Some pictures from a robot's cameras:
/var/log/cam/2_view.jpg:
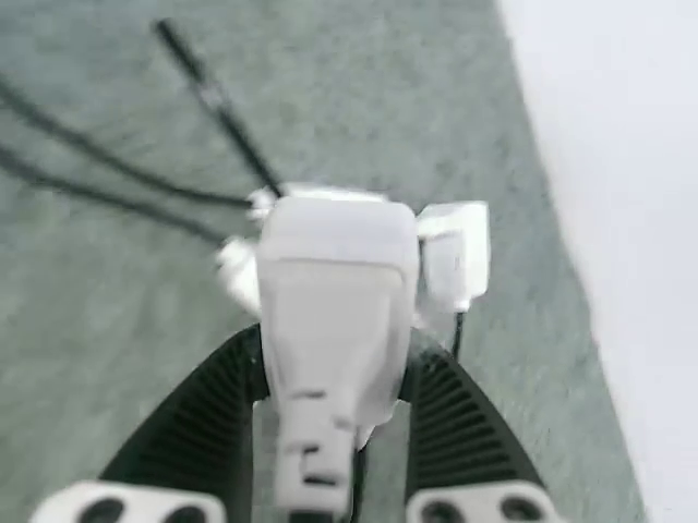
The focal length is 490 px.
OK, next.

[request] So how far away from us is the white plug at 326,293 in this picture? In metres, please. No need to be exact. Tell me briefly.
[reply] Estimated at 0.11 metres.
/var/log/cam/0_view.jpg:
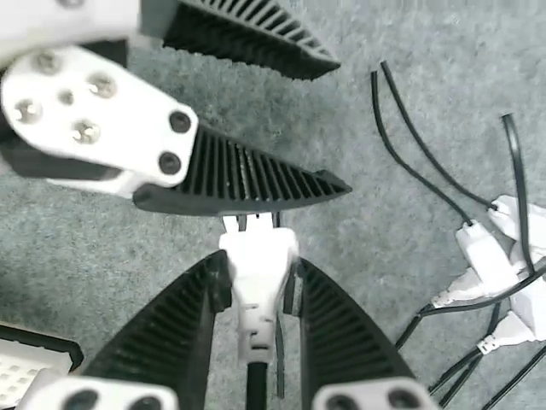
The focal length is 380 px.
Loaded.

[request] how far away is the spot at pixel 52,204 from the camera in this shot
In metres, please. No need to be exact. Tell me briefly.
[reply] The camera is 0.23 metres from the spot at pixel 52,204.
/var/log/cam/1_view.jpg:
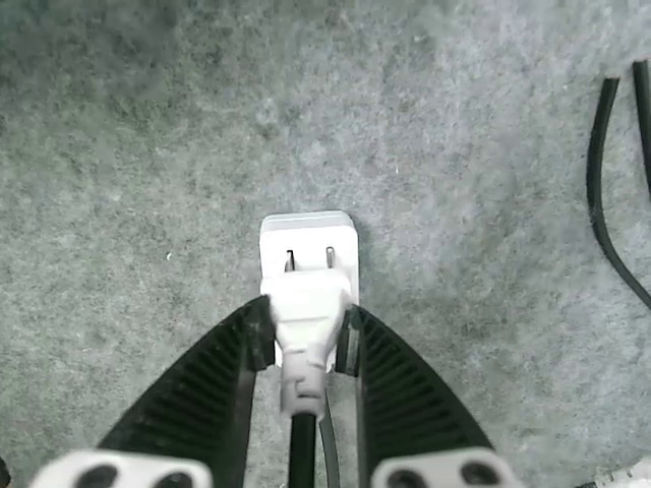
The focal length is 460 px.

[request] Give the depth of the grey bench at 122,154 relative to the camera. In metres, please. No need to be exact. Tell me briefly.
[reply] Somewhere near 0.14 metres.
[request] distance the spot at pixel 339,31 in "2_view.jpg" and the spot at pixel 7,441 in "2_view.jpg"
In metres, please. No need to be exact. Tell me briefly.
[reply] About 0.22 metres apart.
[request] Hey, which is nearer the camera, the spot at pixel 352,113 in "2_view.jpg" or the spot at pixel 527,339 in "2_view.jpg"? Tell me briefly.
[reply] the spot at pixel 352,113 in "2_view.jpg"
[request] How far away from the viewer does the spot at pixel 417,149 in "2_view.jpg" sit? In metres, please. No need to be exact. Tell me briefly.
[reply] 0.27 metres or so.
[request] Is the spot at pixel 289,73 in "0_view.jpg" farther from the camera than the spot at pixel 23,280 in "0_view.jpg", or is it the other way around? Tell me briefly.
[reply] That would be the spot at pixel 23,280 in "0_view.jpg".
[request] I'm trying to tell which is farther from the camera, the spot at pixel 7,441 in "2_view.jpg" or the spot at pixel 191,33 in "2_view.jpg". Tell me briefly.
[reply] It's the spot at pixel 191,33 in "2_view.jpg".
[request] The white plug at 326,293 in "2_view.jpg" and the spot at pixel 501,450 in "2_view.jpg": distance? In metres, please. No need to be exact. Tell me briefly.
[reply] I get 0.05 metres.
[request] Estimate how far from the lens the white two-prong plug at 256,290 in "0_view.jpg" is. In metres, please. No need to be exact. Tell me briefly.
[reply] Roughly 0.12 metres.
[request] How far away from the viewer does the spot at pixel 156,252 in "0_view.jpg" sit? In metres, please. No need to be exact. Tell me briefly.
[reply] The depth is 0.25 metres.
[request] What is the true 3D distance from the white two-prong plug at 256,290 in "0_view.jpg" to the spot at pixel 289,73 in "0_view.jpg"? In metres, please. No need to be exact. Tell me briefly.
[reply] It's about 0.07 metres.
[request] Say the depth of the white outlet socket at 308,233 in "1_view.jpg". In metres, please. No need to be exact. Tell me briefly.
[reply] About 0.14 metres.
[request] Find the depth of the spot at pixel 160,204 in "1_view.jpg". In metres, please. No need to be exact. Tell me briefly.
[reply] I'd say 0.15 metres.
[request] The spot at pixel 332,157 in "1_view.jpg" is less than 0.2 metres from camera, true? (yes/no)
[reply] Yes
